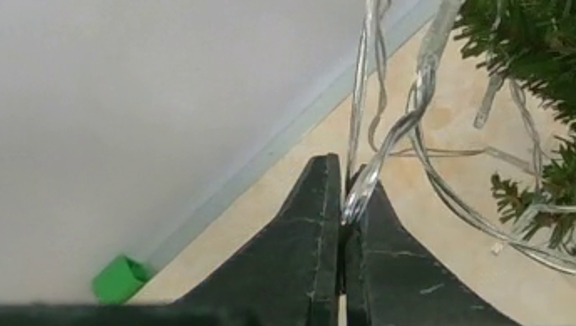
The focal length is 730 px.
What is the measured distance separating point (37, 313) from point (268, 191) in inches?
25.33

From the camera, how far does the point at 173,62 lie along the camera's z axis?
0.59m

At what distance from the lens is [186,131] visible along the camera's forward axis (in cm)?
65.1

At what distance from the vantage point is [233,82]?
0.65 meters

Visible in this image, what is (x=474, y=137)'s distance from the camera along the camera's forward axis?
23.97 inches

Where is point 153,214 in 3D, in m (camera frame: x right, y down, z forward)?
(-0.125, 0.047, 0.696)

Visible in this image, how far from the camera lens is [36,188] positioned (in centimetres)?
59.6

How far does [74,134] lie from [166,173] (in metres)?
0.11

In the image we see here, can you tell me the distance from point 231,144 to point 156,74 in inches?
5.08

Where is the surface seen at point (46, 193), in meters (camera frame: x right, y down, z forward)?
(-0.195, 0.023, 0.606)

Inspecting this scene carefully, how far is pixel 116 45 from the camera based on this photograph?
0.55 m

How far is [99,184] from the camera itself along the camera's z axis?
0.63 meters

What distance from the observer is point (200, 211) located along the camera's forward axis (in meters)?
0.71

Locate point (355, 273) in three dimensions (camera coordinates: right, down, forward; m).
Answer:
(0.009, 0.014, 0.091)

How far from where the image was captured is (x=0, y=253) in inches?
24.43

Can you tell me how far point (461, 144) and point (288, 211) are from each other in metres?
0.52
